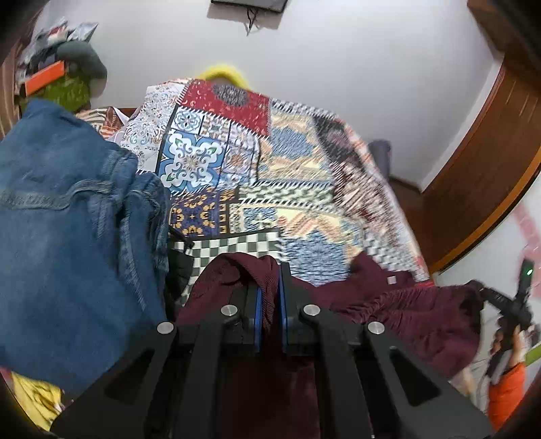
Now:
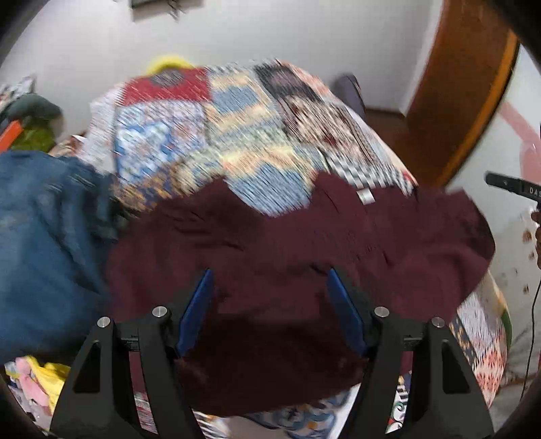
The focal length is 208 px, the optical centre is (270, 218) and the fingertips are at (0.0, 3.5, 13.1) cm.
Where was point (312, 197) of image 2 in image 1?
[350, 276]
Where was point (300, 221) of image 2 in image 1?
[336, 295]
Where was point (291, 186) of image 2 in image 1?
[333, 260]
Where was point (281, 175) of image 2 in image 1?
[326, 246]
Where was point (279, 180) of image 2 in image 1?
[324, 250]
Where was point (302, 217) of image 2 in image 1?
[339, 292]
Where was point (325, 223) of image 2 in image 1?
[359, 304]
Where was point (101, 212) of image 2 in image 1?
[161, 238]
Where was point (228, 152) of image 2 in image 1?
[281, 205]
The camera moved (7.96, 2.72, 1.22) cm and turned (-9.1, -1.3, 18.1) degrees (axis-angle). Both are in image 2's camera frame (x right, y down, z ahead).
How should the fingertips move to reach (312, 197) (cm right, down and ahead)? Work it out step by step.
Match in image 1: (350, 276)
Lens distortion: too large to triangulate
Depth by eye ≈ 25.5 cm
Right of the camera = (x − centre x) × depth / focal length = (312 − 270) × 25.5 / 208 = 5.1 cm
Down from the camera = (y − centre y) × depth / focal length = (197 − 218) × 25.5 / 208 = -2.6 cm
From the fingertips = (right, down, depth) − fingertips = (5.1, -2.6, 25.5) − (0.0, 3.5, 13.1) = (5.1, -6.1, 12.4) cm
Is that point where the fingertips would close? no
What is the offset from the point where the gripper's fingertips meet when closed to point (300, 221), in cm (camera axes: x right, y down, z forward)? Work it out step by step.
Match in image 1: (336, 295)
Lens distortion: too large to triangulate
Depth by eye ≈ 23.1 cm
Right of the camera = (x − centre x) × depth / focal length = (300 − 270) × 23.1 / 208 = 3.3 cm
Down from the camera = (y − centre y) × depth / focal length = (221 − 218) × 23.1 / 208 = 0.3 cm
From the fingertips = (right, down, depth) − fingertips = (3.3, 0.3, 23.1) − (0.0, 3.5, 13.1) = (3.3, -3.2, 10.0) cm
Is that point where the fingertips would close? no
